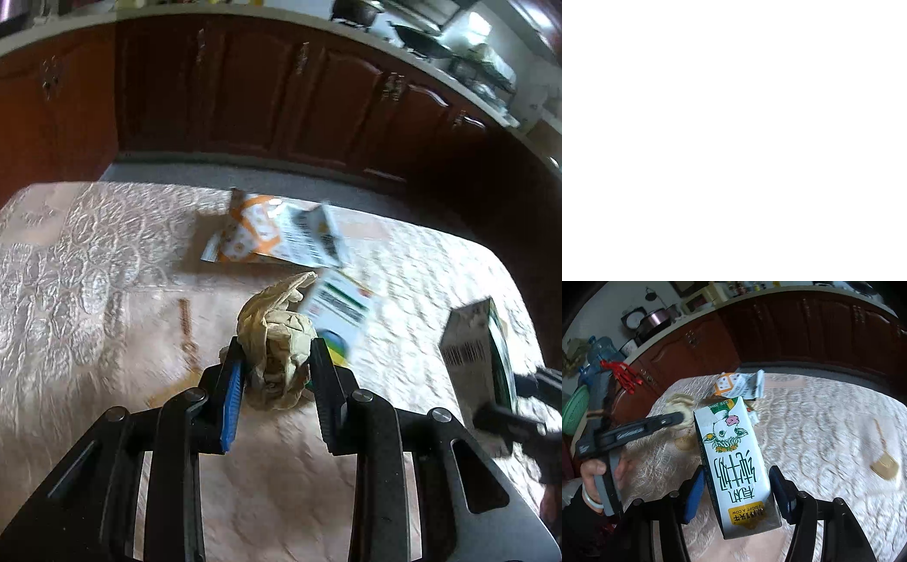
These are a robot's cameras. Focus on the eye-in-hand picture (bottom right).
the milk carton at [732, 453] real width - 4.7 centimeters.
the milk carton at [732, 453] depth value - 10.1 centimeters.
